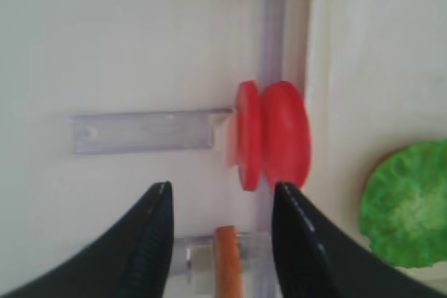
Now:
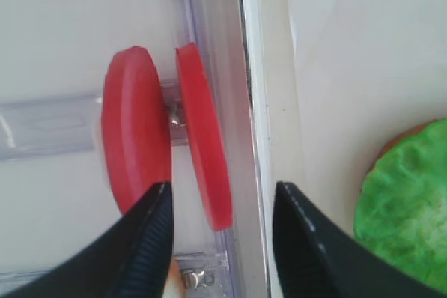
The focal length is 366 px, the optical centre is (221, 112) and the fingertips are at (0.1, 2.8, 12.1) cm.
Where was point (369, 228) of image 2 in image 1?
[369, 212]
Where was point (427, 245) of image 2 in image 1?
[405, 228]
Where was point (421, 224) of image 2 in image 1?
[402, 213]
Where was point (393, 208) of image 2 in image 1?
[385, 199]
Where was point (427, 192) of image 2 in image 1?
[407, 189]
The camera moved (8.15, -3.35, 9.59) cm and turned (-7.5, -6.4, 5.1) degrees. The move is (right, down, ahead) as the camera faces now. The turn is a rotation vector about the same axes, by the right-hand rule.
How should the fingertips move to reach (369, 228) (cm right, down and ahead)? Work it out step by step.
Match in image 1: (369, 212)
Lens distortion: small
Corrected for the turn = (369, 212) rotated by (7.5, 6.4, -5.1) degrees = (421, 150)
Parallax in y = 150 - 228 = -78 px
Pixels from centre = 150 - 112 = 38 px
Depth = (focal length * move down - pixels from centre * move ahead) / parallax = (366 * (-3.35) - 38 * 9.59) / (-78) = (-1226.1 - 364.42) / (-78) = -1590.52 / (-78) = 20.4 cm
Right of the camera = (x - centre x) * depth / focal length = (369 - 221) * 20.4 / 366 = 8.2 cm
Down from the camera = (y - centre y) * depth / focal length = (228 - 112) * 20.4 / 366 = 6.5 cm
Offset = (right, down, depth) - fingertips = (8.2, 6.5, 20.4) - (0.1, 2.8, 12.1) = (8.1, 3.7, 8.3) cm
If I closed now, would that point be between the fingertips? no
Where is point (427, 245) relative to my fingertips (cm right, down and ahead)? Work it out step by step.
Match in image 1: (405, 228)
Lens distortion: small
Corrected for the turn = (405, 228) rotated by (7.5, 6.4, -5.1) degrees = (461, 164)
Parallax in y = 164 - 245 = -81 px
Pixels from centre = 164 - 112 = 52 px
Depth = (focal length * move down - pixels from centre * move ahead) / parallax = (366 * (-3.35) - 52 * 9.59) / (-81) = (-1226.1 - 498.68) / (-81) = -1724.78 / (-81) = 21.3 cm
Right of the camera: about 11.8 cm
Down from the camera: about 7.7 cm
Offset = (right, down, depth) - fingertips = (11.8, 7.7, 21.3) - (0.1, 2.8, 12.1) = (11.7, 4.9, 9.2) cm
If I closed now, would that point be between the fingertips? no
